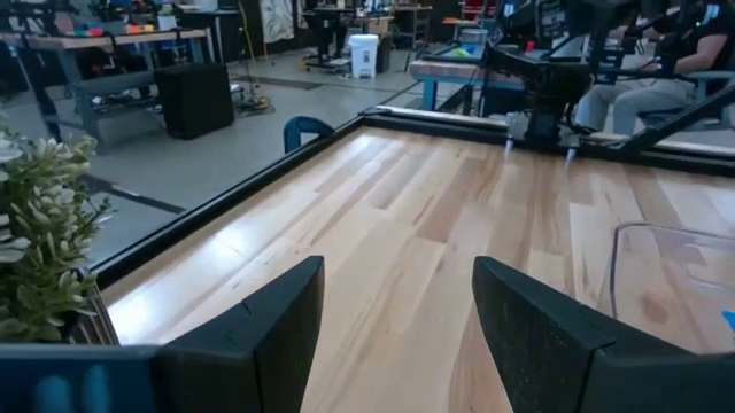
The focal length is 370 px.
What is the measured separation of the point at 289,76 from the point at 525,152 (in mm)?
4711

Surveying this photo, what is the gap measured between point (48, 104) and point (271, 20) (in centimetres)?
245.1

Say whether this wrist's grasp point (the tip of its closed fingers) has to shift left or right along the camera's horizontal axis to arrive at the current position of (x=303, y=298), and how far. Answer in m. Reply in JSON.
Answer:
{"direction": "left", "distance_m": 0.025}

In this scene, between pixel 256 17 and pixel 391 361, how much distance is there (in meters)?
4.743

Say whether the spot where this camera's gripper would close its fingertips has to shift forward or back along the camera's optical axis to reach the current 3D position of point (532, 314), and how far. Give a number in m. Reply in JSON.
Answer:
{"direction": "back", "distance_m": 0.034}

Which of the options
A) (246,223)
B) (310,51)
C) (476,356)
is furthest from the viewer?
(310,51)

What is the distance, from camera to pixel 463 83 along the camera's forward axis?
68.92 inches

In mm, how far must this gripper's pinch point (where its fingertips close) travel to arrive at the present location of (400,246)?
313

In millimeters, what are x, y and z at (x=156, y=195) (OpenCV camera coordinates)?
(-1341, -87, 2324)

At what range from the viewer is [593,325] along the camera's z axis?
66 millimetres

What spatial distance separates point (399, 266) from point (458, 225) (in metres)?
0.114

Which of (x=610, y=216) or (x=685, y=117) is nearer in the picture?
(x=610, y=216)

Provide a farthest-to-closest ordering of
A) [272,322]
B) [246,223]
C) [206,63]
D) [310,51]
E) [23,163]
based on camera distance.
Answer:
[310,51] → [206,63] → [246,223] → [23,163] → [272,322]

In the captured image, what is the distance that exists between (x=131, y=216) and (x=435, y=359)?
90.37 inches

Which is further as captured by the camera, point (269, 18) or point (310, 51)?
point (310, 51)

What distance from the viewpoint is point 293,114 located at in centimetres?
367.1

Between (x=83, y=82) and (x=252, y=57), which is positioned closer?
(x=83, y=82)

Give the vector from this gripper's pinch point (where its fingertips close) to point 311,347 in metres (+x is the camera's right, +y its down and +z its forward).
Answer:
(-0.025, 0.015, -0.017)

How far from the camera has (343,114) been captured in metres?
3.489

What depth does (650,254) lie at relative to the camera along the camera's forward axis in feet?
1.348

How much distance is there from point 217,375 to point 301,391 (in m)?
0.044

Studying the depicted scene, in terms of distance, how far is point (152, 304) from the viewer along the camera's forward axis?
33.4cm

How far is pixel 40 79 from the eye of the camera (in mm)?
2931

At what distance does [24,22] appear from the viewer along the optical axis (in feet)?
8.352

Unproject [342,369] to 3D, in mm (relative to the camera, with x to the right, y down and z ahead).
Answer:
(-20, 121, 278)

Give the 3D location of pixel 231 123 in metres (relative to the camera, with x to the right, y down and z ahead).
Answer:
(-1.332, -0.829, 3.566)

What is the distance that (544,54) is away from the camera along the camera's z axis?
656 mm
